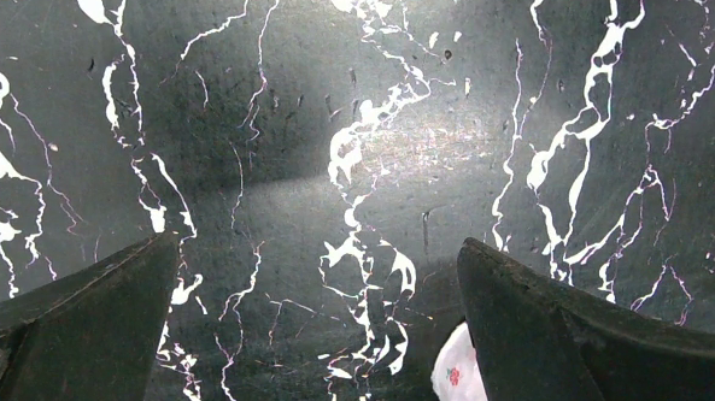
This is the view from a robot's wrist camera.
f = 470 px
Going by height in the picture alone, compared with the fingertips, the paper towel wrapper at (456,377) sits lower.
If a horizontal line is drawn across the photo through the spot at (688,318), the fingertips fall above it.
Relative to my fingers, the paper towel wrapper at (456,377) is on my right.
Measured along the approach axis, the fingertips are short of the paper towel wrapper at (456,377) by 5 mm.
